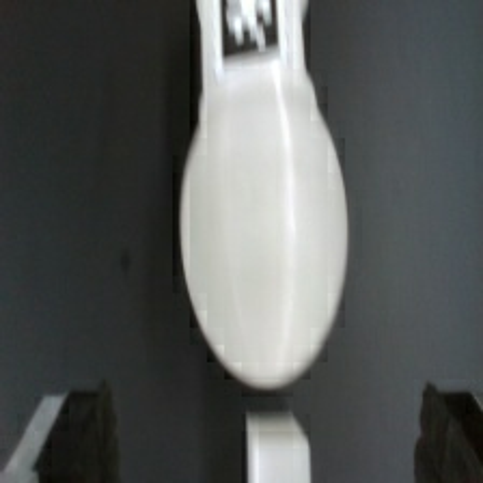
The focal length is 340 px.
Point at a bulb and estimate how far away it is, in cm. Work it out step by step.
Position in the image: (264, 212)
Edge pixels: (182, 194), (343, 194)
Apparent span = 343 − 182 = 161 px
Real span ≈ 5.4 cm
Depth = focal length × real span ÷ apparent span = 340 × 5.4 ÷ 161 = 11.4 cm
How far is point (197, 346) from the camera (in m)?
0.151
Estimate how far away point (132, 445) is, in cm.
14.7
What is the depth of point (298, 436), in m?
0.122
